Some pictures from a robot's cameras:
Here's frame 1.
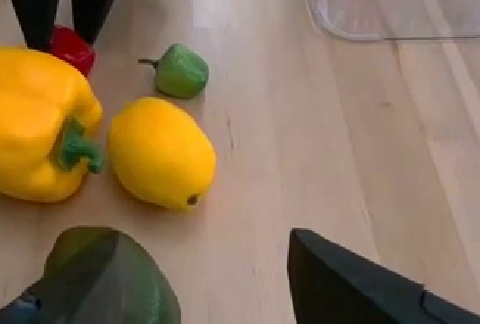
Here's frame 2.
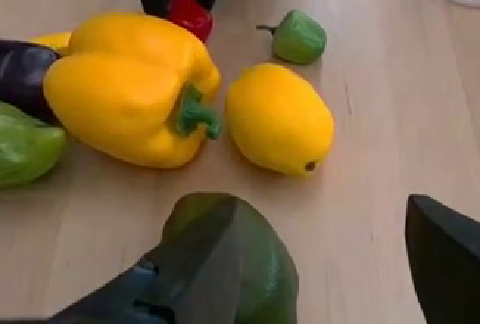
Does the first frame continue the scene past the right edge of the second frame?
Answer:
Yes
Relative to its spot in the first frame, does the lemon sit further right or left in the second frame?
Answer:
Right
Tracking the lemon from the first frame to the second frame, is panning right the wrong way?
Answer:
No
